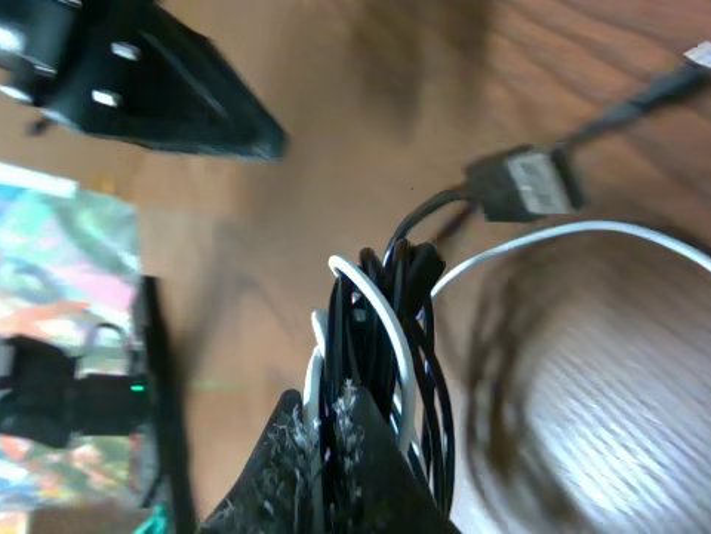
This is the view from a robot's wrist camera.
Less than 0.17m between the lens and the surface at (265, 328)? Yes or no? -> no
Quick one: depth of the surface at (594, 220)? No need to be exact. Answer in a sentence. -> The surface at (594, 220) has a depth from the camera of 0.17m.
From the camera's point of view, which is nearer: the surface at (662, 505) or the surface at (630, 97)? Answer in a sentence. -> Of the surface at (662, 505) and the surface at (630, 97), the camera is closer to the surface at (662, 505).
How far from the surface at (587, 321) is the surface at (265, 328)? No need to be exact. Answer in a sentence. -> The distance of the surface at (265, 328) from the surface at (587, 321) is about 0.24m.
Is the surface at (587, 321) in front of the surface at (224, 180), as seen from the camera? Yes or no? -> yes
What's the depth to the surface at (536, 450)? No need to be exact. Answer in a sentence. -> Measured from the camera, the surface at (536, 450) is 0.17m away.
